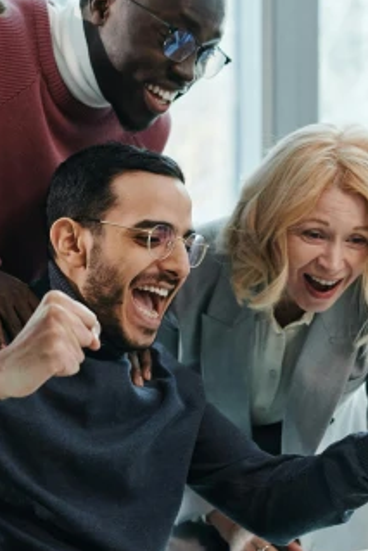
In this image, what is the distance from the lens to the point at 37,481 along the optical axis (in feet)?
6.65

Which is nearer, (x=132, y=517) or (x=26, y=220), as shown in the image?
(x=132, y=517)

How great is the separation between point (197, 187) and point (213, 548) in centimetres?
128

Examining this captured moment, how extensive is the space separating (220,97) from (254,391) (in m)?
1.30

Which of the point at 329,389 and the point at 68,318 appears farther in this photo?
the point at 329,389

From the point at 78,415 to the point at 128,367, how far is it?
116 mm

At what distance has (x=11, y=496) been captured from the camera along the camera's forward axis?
2.01m

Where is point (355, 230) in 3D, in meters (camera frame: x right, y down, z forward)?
(0.28, -0.07, 2.55)

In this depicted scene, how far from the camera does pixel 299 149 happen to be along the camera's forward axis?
102 inches

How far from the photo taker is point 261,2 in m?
3.73

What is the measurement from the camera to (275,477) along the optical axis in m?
2.27

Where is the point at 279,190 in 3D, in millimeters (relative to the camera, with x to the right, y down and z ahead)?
(156, -139, 2568)

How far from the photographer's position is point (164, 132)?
109 inches

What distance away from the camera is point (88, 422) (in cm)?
209

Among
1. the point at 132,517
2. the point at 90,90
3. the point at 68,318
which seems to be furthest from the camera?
the point at 90,90

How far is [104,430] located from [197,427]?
7.3 inches

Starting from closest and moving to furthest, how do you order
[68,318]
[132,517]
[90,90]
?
[68,318], [132,517], [90,90]

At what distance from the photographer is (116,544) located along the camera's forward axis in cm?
204

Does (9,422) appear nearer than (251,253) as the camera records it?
Yes

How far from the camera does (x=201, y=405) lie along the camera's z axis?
2.26 meters

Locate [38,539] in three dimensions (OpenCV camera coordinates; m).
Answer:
(-0.19, 0.34, 2.00)

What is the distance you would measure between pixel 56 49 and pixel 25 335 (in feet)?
2.91

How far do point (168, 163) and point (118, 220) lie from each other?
0.13 m
